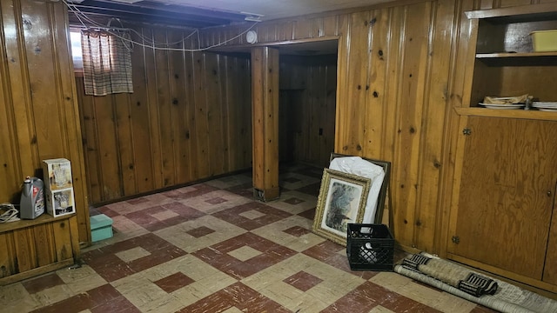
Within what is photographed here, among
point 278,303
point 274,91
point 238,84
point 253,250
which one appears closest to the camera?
point 278,303

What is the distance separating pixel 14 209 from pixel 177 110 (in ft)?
8.25

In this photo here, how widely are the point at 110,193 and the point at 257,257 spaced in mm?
2355

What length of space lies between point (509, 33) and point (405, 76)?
0.80 meters

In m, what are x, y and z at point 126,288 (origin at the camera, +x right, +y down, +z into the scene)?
(-1.09, 0.95, 2.72)

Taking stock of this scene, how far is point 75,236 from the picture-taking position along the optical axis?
10.0 feet

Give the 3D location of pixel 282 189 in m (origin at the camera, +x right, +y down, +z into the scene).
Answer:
(0.05, 0.46, 5.14)

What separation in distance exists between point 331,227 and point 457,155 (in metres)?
1.28

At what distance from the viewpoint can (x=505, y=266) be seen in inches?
109

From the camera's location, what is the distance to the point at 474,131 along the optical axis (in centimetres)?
278

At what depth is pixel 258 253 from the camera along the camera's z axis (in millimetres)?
3262

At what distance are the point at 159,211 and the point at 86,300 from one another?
1.78 m

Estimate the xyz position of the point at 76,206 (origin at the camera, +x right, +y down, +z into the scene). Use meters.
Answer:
(-1.73, 0.43, 3.23)

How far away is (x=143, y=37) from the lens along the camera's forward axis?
180 inches

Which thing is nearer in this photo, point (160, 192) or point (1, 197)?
point (1, 197)

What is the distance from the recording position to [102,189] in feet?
14.8

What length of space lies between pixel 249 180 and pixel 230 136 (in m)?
0.74

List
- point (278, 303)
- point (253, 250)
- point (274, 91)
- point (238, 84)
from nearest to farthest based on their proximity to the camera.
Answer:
point (278, 303) < point (253, 250) < point (274, 91) < point (238, 84)

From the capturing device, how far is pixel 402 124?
3180 mm

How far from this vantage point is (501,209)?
8.95 feet

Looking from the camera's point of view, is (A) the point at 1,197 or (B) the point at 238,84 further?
(B) the point at 238,84

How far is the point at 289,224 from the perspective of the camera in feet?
12.8

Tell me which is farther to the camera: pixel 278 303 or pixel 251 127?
pixel 251 127
